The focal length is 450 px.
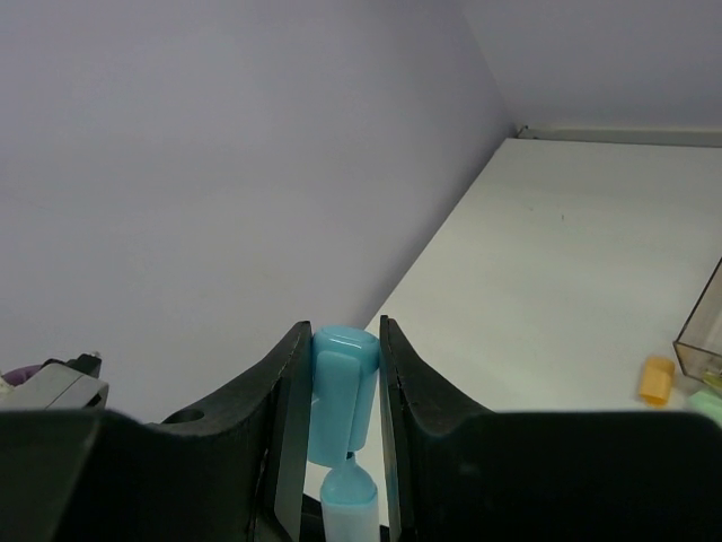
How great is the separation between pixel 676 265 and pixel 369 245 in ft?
1.264

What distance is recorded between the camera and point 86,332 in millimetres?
484

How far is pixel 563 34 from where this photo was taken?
1.889 ft

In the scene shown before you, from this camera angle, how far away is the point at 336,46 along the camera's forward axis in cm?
56.0

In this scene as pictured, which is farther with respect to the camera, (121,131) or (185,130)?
(185,130)

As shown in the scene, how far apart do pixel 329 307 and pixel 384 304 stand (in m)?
0.101

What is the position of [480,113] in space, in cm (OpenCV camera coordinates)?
(19.2, -26.4, 73.1)

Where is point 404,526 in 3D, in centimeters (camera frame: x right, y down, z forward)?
(0.7, 4.1, 7.2)

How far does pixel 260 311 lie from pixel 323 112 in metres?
0.274

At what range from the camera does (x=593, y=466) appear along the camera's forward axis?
0.032m

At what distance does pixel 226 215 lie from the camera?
53.8 cm

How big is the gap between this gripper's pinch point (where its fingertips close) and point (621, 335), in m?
0.413

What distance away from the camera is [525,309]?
0.540m

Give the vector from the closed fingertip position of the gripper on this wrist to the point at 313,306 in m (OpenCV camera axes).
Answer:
(-0.067, 0.028, 0.498)

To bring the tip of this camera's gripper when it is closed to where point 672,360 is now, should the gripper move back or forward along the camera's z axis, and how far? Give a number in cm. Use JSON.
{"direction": "forward", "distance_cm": 26.6}

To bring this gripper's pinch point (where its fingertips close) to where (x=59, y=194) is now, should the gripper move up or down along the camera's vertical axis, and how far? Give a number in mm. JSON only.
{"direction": "up", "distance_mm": 98}

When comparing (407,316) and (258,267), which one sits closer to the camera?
(258,267)

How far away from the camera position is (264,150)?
0.544 m

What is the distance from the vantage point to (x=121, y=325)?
0.504m

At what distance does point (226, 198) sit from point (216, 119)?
0.295 feet

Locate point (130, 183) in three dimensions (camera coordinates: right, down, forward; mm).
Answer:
(-247, -96, 470)

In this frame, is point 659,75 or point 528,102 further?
point 528,102

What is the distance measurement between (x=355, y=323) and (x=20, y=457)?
67.3 cm

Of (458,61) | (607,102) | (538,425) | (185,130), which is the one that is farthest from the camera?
(458,61)

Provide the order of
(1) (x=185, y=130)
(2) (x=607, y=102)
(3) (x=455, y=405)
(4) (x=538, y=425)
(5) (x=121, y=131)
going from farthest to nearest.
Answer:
(2) (x=607, y=102) > (1) (x=185, y=130) > (5) (x=121, y=131) > (3) (x=455, y=405) > (4) (x=538, y=425)

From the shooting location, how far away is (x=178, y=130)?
0.483 metres

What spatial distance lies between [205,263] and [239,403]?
489 mm
